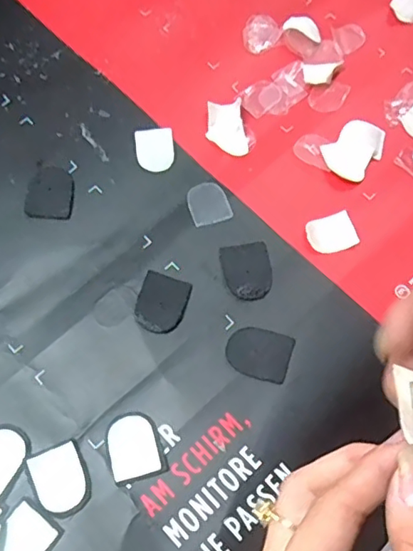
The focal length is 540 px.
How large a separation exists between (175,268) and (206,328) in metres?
0.041

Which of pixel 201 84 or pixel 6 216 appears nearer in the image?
pixel 6 216

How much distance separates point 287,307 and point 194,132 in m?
0.133

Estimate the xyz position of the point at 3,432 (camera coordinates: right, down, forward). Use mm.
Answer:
(-105, 82, 277)

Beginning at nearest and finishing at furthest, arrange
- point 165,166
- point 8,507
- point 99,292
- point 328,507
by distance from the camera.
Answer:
point 328,507 < point 8,507 < point 99,292 < point 165,166

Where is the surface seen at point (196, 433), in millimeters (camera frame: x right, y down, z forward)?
(-5, 83, 278)

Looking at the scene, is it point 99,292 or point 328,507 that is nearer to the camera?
point 328,507

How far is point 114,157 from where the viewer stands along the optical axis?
346 mm

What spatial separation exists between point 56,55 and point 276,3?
16.2cm

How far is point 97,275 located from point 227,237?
8.0 cm

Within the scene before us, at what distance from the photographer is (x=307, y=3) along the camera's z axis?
406 millimetres

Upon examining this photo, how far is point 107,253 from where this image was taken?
322 mm

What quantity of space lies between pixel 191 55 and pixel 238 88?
0.138ft

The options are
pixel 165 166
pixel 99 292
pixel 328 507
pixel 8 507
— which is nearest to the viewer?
pixel 328 507

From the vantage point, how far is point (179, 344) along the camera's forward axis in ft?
0.979

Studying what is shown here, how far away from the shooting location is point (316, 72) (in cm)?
37.4

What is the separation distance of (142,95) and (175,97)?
2.2 centimetres

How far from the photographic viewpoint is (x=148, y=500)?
0.870ft

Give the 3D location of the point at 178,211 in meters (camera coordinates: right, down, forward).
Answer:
(-0.017, -0.039, 0.333)

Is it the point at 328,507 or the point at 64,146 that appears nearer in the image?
the point at 328,507

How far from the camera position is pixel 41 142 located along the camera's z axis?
1.146 feet

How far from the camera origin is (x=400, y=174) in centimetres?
34.2

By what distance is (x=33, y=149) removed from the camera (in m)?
0.347
